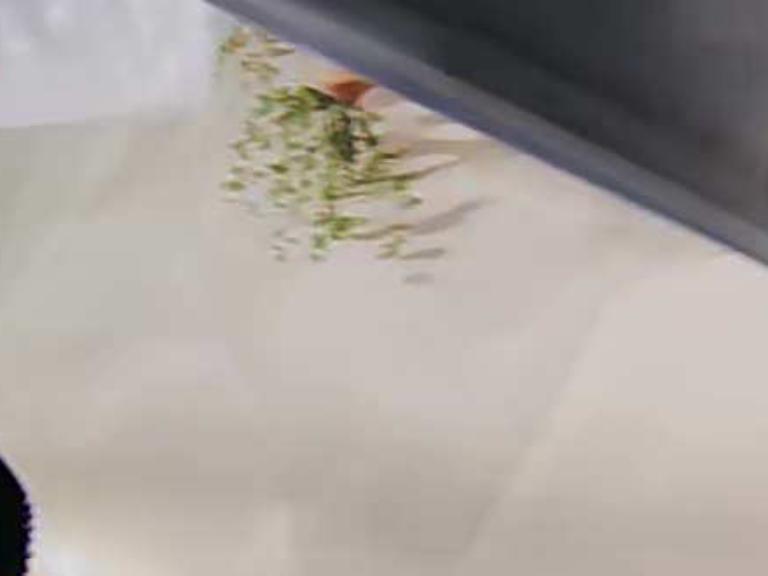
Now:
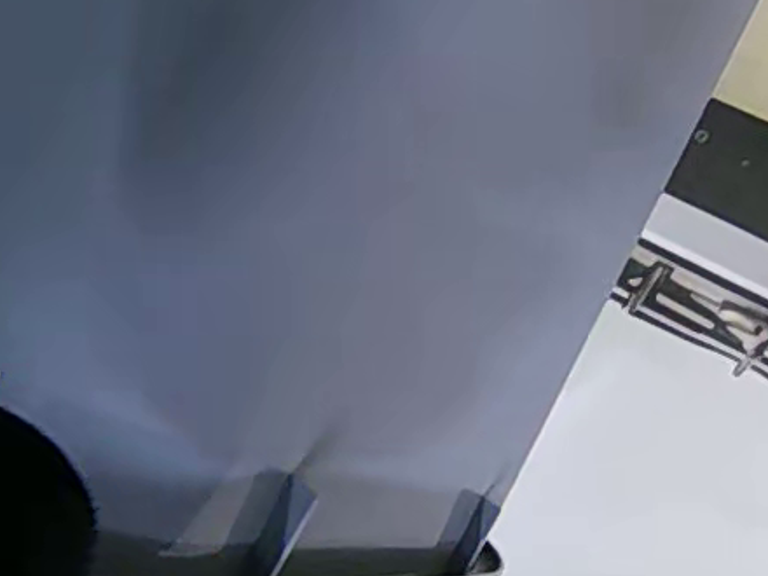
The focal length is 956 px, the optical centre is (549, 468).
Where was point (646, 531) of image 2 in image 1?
out of view
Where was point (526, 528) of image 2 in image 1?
out of view
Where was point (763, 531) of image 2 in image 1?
out of view
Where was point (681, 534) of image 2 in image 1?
out of view
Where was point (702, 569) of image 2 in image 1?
out of view
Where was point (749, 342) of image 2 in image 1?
out of view
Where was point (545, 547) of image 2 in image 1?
out of view
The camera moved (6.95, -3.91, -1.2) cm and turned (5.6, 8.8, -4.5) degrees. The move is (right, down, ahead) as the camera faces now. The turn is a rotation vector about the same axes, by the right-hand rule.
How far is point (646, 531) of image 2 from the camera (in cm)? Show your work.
Same point in image 1: out of view, so can't triangulate
Depth ≈ 57.7 cm
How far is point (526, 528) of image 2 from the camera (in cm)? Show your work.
Same point in image 1: out of view, so can't triangulate
Depth ≈ 59.2 cm
